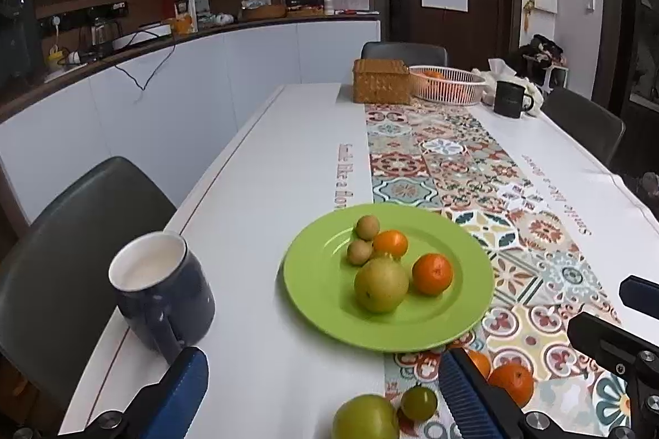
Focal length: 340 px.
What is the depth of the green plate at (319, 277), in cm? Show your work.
Real size ~ 21.6 cm
Edges: (285, 257), (491, 298)
Apparent size = sqrt((491 - 285)**2 + (298 - 257)**2) = 210 px
Depth = focal length * real size / apparent size = 340 * 21.6 / 210 = 35.0 cm
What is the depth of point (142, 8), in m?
1.34
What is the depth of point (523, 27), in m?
1.58
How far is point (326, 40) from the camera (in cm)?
163.0
